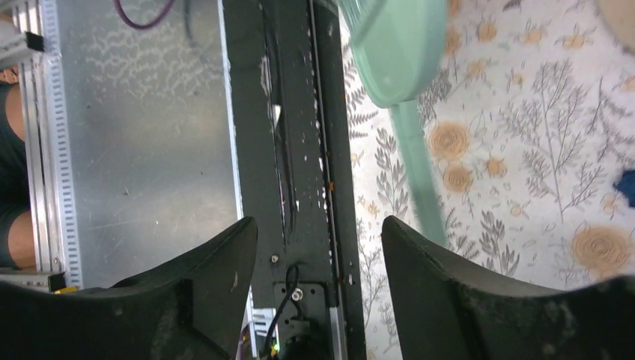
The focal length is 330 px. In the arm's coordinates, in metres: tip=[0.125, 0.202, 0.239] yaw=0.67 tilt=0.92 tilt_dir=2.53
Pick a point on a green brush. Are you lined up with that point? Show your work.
Green brush: at (395, 26)
Where the gripper would land if lowered vertically: (394, 199)
Offset right in the picture: about 0.036 m
Offset up in the picture: about 0.082 m
Picture right, in the arm's axes = (cos(yaw), sin(yaw)) = (cos(0.67), sin(0.67)) = (0.784, 0.621)
Picture up, in the arm's axes = (-sin(yaw), cos(yaw)) = (-0.621, 0.784)
Move = offset right * picture right + offset up * picture up = 0.036 * (0.784, 0.621) + 0.082 * (-0.621, 0.784) = (-0.023, 0.087) m
New position = tip + move = (0.125, 0.202) + (-0.023, 0.087) = (0.102, 0.289) m
Distance to move = sqrt((-0.023)^2 + 0.087^2) = 0.090 m
Lined up (within 0.02 m)? 0.090 >= 0.02, so no
